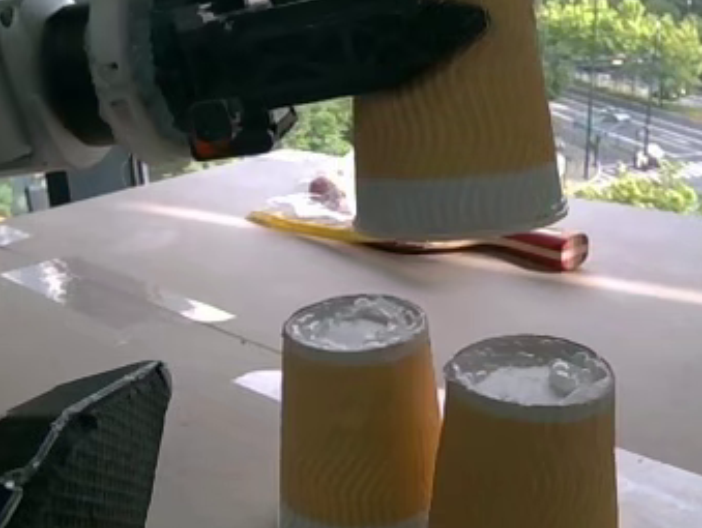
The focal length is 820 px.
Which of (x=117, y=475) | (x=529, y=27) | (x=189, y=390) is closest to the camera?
(x=117, y=475)

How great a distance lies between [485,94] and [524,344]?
84mm

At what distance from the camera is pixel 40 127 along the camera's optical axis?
0.282 metres

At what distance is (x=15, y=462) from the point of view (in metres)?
0.071

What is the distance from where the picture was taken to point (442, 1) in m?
0.235

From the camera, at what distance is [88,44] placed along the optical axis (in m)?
0.262

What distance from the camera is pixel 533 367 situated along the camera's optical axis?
0.261 metres

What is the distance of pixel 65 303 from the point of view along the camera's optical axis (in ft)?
1.850

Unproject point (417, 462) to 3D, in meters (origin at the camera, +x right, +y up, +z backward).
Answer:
(0.024, -0.072, -0.296)

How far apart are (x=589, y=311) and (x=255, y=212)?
13.39 inches

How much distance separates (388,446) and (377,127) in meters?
0.111

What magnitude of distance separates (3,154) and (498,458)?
191mm

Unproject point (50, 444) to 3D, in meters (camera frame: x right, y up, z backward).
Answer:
(-0.026, -0.016, -0.073)

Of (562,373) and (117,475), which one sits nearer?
(117,475)

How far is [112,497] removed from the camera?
8.4 centimetres

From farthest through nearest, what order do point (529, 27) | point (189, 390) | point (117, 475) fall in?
point (189, 390) → point (529, 27) → point (117, 475)

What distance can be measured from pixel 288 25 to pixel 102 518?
0.187m

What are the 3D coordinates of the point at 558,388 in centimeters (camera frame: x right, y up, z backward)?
(6.3, -3.8, -25.0)

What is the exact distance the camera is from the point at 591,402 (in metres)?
0.243

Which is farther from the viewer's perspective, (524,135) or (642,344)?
(642,344)

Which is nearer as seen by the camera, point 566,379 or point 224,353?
point 566,379

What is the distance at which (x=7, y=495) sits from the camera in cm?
6.7

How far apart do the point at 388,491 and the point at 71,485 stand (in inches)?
9.12
